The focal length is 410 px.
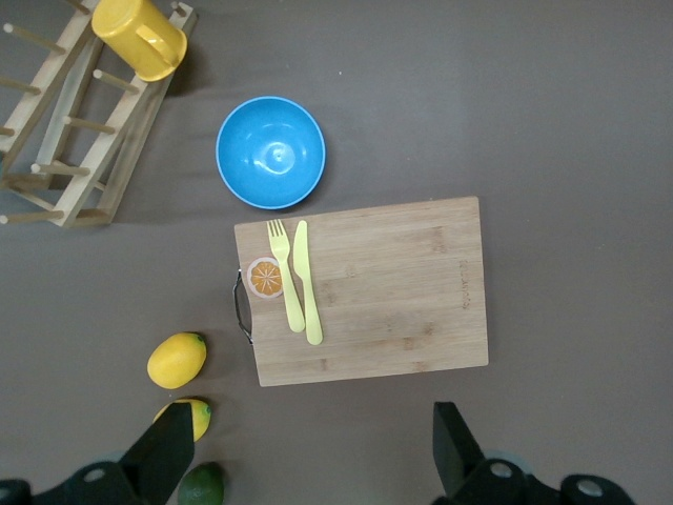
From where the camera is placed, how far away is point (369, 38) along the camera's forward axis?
20.46 inches

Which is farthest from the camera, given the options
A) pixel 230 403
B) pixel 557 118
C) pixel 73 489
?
pixel 230 403

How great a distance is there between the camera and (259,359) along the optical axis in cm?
57.8

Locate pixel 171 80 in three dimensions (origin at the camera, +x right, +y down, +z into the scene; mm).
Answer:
(-222, -233, 535)

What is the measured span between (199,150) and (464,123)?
0.354 m

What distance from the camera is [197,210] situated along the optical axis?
56.0cm

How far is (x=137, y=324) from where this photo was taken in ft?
1.930

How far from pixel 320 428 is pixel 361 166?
38.5 centimetres

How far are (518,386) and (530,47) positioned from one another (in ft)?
1.507

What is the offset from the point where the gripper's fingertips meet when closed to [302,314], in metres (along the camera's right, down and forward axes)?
(-0.041, 0.016, 0.396)

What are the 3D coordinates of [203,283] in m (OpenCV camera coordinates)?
(-0.193, 0.037, 0.576)

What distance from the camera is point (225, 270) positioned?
572mm

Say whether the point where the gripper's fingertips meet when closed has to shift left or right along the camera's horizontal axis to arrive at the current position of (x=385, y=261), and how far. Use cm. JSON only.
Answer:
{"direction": "right", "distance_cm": 7.1}

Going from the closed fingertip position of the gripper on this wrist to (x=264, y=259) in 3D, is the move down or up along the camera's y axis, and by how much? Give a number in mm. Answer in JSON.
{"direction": "up", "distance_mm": 59}

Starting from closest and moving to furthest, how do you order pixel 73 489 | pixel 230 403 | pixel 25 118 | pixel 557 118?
pixel 73 489
pixel 25 118
pixel 557 118
pixel 230 403

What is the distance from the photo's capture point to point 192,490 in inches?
22.52

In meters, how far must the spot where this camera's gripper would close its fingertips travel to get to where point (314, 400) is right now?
0.459

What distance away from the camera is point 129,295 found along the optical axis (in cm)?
58.2

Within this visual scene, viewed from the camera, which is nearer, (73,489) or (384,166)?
(73,489)

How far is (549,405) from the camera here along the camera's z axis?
1.929 ft

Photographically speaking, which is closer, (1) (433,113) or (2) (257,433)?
(1) (433,113)

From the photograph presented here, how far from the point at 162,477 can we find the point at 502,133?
1.770ft

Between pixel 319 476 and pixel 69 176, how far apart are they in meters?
0.566

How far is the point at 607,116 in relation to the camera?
1.721 ft

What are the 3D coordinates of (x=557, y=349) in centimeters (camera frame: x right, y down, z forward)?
(30.9, 13.2, 57.5)

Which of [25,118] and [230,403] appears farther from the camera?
[230,403]

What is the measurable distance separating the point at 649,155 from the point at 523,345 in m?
0.301
